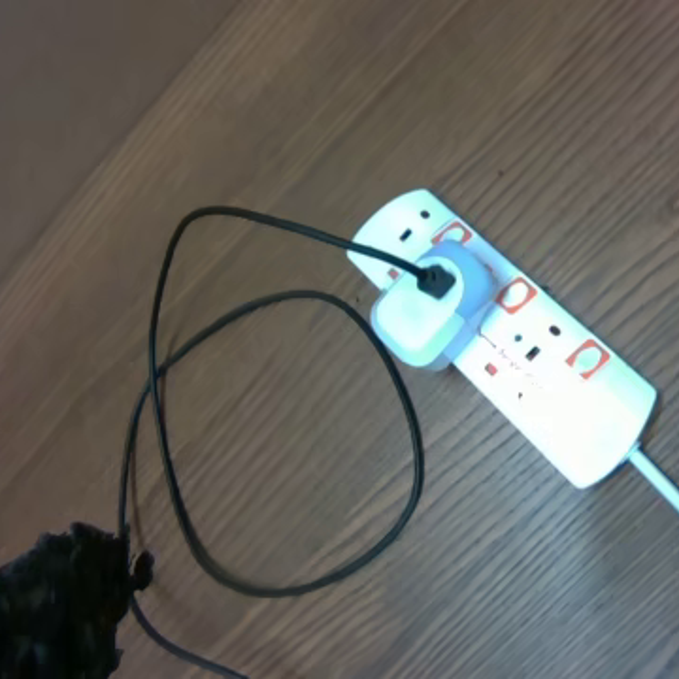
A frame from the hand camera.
Q1. Work out how far the gripper fingertips are from the plug near 429,310.
1. 237 mm 2. 408 mm
A1. 1

